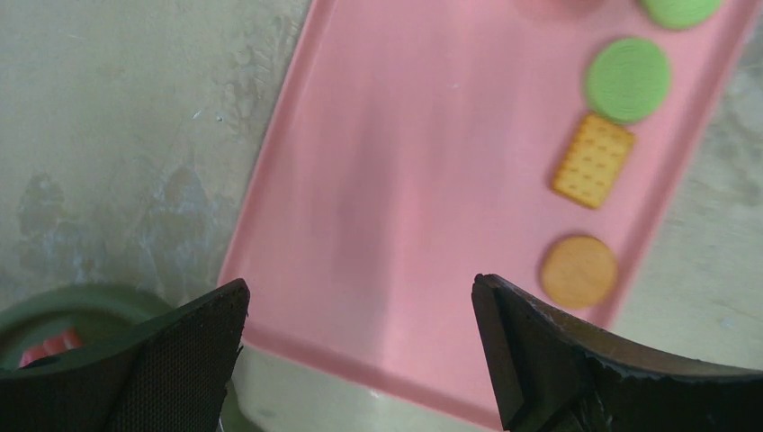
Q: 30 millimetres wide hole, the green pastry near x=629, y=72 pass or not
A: no
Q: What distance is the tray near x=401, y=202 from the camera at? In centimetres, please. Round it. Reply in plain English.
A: Looking through the camera, the tray near x=401, y=202 is about 22 centimetres away.
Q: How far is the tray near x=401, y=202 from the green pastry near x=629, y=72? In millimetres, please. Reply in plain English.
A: From the tray near x=401, y=202 to the green pastry near x=629, y=72 it is 144 millimetres.
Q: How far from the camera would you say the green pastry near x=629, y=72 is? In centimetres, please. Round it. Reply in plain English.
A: In camera coordinates, the green pastry near x=629, y=72 has a depth of 21 centimetres.
